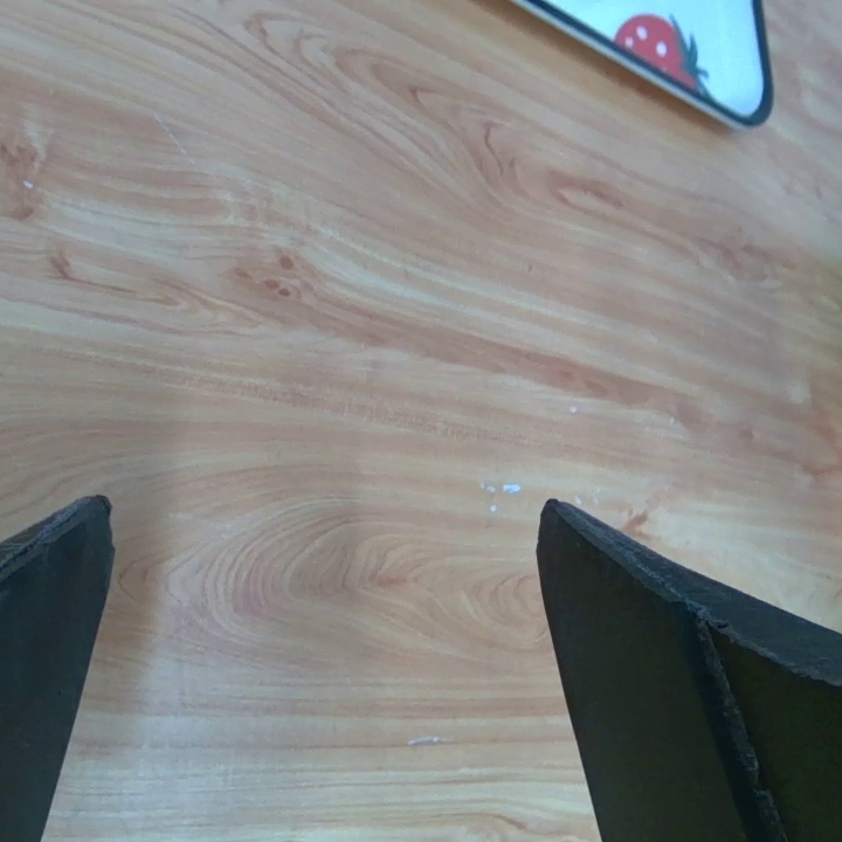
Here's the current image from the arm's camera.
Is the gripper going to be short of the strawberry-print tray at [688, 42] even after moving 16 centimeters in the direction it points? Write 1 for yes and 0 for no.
1

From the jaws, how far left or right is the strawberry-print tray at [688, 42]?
right by 20.8 centimeters

